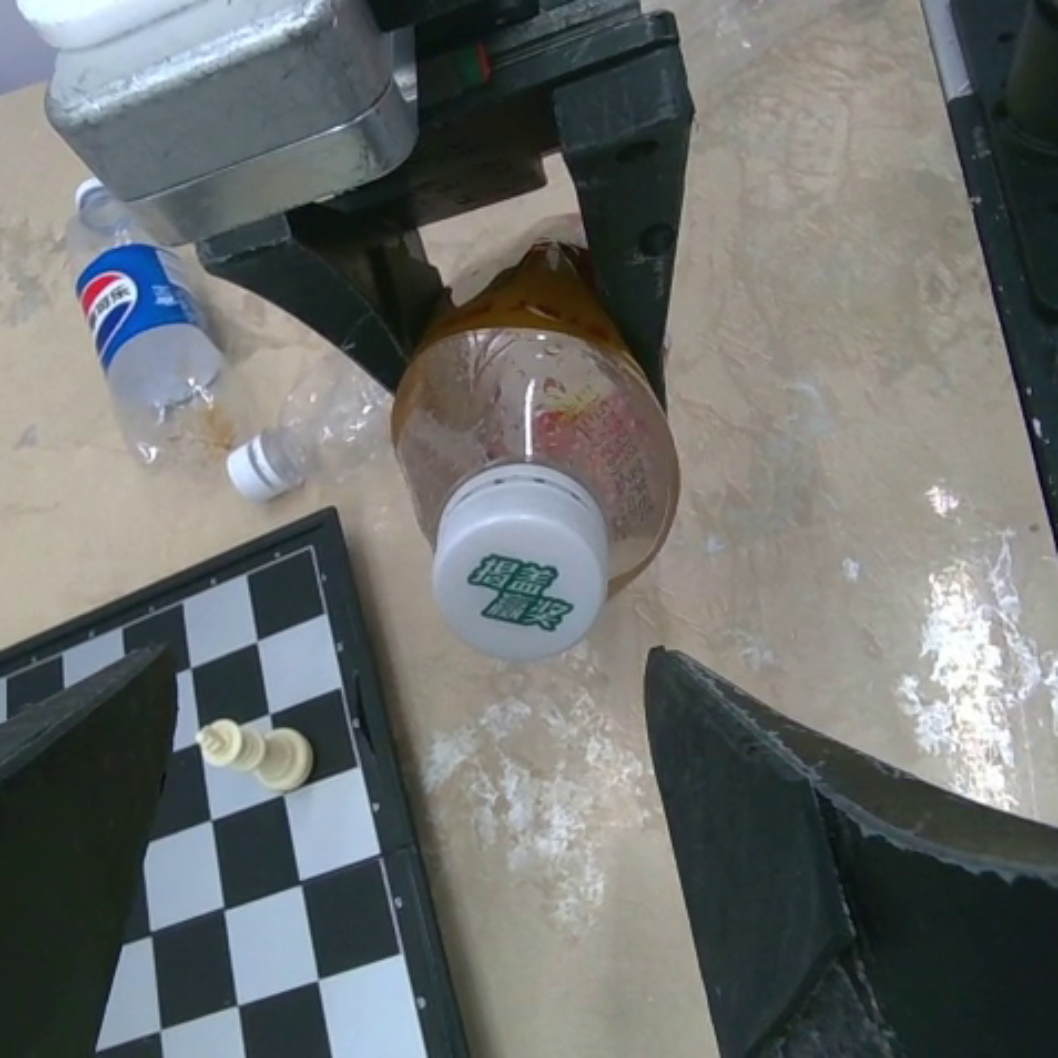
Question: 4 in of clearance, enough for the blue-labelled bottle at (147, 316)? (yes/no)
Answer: Yes.

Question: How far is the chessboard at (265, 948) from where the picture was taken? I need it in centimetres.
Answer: It's roughly 34 cm from the lens.

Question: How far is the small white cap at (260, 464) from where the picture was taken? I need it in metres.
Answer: The depth is 0.42 m.

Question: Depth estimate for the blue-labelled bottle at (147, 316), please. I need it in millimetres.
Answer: The depth is 453 mm.

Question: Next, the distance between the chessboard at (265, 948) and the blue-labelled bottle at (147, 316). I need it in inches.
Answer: The distance is about 12 in.

